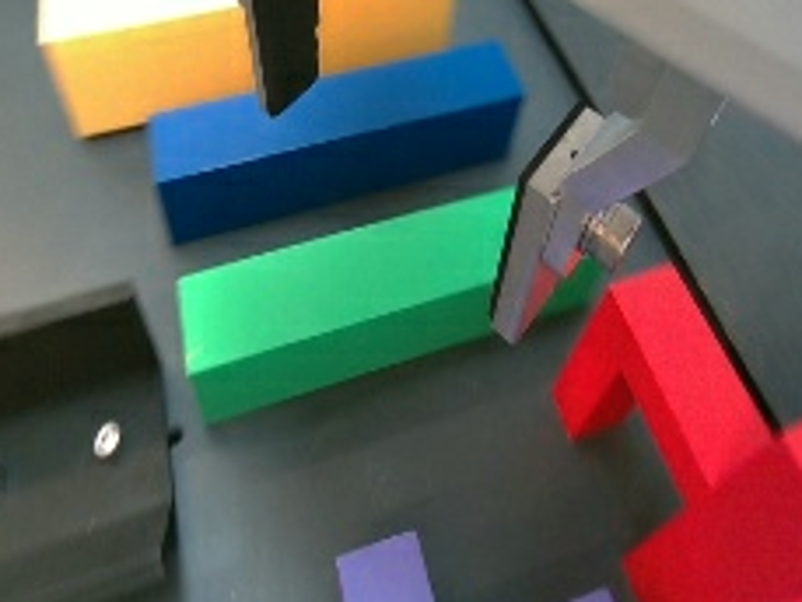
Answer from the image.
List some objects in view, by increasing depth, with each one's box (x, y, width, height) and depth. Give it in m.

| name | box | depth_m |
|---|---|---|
| green rectangular block | [179, 189, 420, 235] | 0.233 |
| blue rectangular block | [147, 42, 375, 200] | 0.265 |

